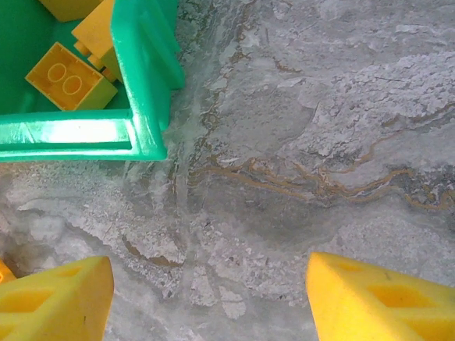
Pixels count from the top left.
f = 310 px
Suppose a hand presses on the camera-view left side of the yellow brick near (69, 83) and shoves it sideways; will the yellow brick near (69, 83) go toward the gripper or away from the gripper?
toward the gripper
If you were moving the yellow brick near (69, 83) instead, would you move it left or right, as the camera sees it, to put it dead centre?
right
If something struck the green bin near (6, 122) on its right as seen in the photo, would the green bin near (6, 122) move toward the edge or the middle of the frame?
the edge
